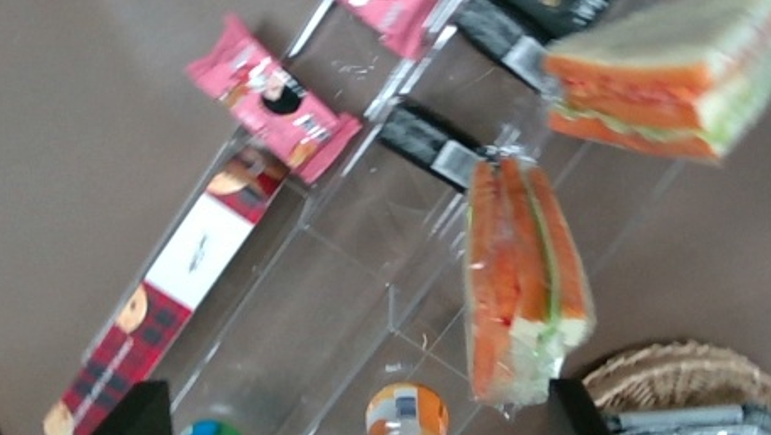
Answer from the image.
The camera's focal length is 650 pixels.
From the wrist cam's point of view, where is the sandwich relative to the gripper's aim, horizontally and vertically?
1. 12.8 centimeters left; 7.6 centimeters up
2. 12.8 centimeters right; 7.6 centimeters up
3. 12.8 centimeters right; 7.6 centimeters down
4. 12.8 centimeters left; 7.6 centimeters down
2.
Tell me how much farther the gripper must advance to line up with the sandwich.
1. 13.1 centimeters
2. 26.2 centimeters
1.
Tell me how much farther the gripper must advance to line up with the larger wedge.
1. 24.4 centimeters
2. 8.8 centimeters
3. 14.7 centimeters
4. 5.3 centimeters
3.
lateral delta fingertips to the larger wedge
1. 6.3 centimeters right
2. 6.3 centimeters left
1.
